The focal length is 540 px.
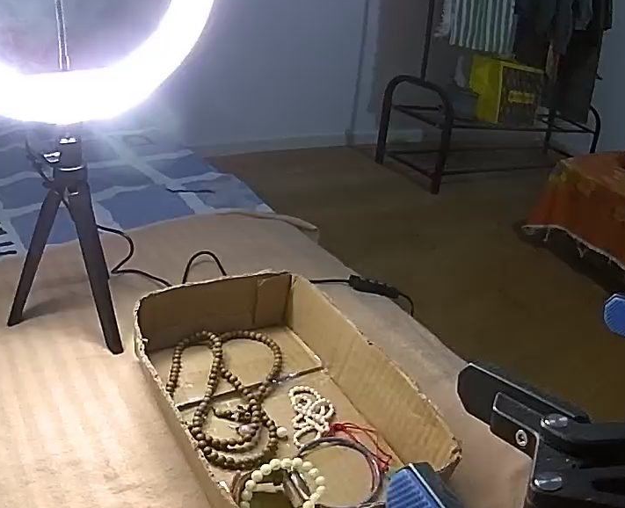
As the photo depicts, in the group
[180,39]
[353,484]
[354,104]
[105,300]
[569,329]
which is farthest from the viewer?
[354,104]

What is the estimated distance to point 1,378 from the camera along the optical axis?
1.365 ft

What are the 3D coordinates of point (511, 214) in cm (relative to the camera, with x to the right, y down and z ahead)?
(76.9, -16.2, 197.7)

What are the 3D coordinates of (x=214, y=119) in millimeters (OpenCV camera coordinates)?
(-350, -513, 1985)

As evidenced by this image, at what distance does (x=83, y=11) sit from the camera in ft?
1.277

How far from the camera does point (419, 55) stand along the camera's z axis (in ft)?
7.980

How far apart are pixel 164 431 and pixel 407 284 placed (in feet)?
3.479

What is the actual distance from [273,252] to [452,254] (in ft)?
3.317

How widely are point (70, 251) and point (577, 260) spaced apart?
1585mm

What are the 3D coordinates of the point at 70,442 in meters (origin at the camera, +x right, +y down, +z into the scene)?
(-0.184, 0.148, 0.373)

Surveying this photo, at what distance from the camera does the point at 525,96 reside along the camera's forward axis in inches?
88.81

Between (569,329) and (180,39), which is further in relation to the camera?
(569,329)

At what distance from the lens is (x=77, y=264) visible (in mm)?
604

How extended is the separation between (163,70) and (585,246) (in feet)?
5.137

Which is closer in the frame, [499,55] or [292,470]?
[292,470]

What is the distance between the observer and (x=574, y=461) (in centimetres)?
12.6

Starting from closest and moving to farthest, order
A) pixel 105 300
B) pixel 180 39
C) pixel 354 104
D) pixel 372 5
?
pixel 180 39, pixel 105 300, pixel 372 5, pixel 354 104

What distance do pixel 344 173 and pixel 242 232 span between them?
1.376 metres

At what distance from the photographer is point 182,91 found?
1.855 metres

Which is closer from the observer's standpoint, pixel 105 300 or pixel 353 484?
pixel 353 484

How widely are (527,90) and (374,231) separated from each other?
3.990 feet

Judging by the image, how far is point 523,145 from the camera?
2.953m

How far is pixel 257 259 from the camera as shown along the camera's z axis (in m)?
0.673
